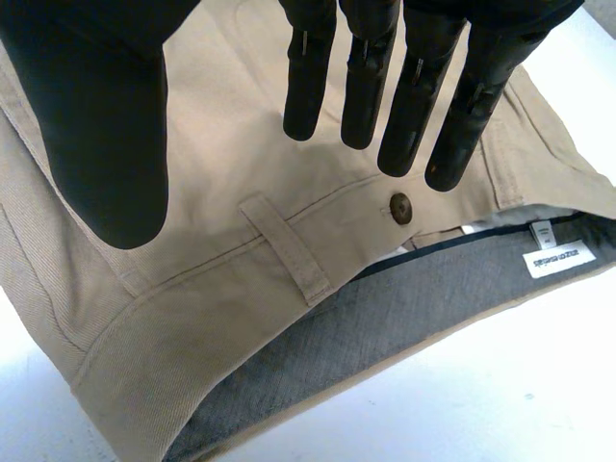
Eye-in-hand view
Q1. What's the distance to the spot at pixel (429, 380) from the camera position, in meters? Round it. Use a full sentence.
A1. The range from the camera to the spot at pixel (429, 380) is 0.18 m.

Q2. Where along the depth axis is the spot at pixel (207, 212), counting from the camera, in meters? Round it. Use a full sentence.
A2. The range from the camera to the spot at pixel (207, 212) is 0.17 m.

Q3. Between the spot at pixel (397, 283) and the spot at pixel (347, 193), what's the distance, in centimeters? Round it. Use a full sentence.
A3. The distance from the spot at pixel (397, 283) to the spot at pixel (347, 193) is 5 cm.

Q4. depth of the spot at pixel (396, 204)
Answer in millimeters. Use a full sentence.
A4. The spot at pixel (396, 204) has a depth from the camera of 211 mm.

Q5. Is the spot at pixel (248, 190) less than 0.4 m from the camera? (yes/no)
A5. Yes.

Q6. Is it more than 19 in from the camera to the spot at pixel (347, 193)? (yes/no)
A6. No.

